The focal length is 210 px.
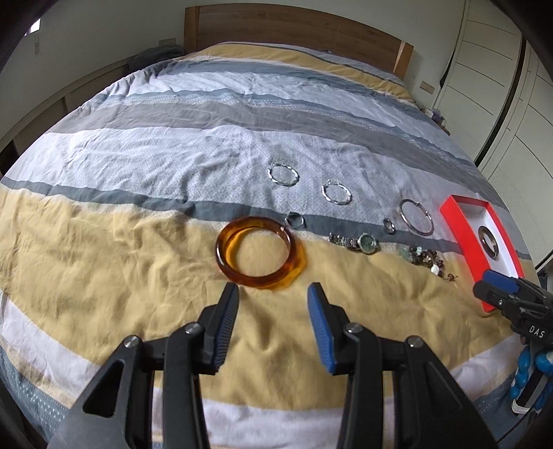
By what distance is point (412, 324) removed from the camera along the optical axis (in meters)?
0.162

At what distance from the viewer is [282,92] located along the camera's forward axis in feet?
1.743

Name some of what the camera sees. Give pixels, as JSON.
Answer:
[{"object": "amber bangle", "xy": [258, 254]}]

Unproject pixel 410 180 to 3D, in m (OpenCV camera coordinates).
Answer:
(0.250, -0.094, 0.322)

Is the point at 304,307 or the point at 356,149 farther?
the point at 356,149

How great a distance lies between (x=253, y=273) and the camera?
0.184 metres

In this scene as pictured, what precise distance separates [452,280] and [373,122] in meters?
0.483

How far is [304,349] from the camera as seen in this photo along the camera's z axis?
147 millimetres

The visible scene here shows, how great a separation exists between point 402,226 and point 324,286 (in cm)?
15.8

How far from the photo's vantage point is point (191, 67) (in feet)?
2.517

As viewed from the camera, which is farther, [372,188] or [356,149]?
[356,149]

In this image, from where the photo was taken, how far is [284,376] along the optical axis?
131 mm

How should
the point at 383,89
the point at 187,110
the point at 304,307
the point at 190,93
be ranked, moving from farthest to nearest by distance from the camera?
1. the point at 383,89
2. the point at 190,93
3. the point at 187,110
4. the point at 304,307

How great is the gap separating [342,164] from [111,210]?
0.329 metres

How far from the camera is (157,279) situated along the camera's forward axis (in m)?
0.163

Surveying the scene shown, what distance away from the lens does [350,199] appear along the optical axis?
0.257m

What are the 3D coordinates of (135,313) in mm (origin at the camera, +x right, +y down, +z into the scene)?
(-118, 69, 144)

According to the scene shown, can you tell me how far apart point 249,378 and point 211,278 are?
0.087m
